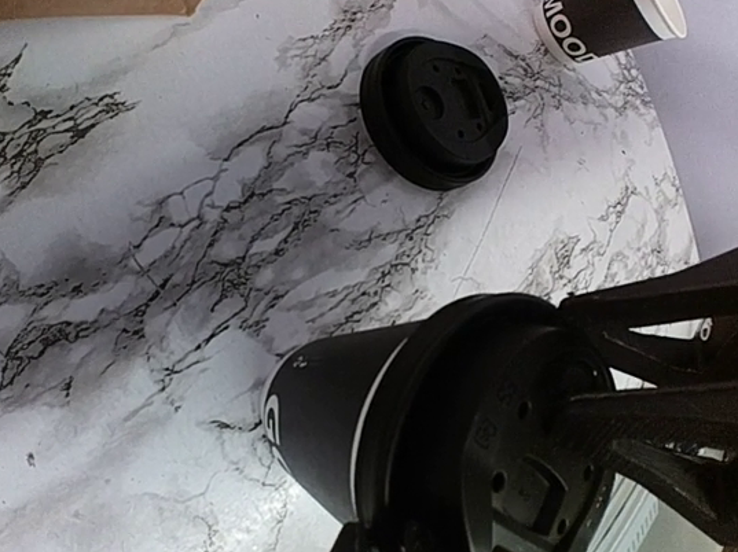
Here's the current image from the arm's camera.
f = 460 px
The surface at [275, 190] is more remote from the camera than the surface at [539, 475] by 3.9 inches.
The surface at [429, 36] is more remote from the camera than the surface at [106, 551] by 4.9 inches.
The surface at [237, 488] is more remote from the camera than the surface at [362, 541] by 3.7 inches.
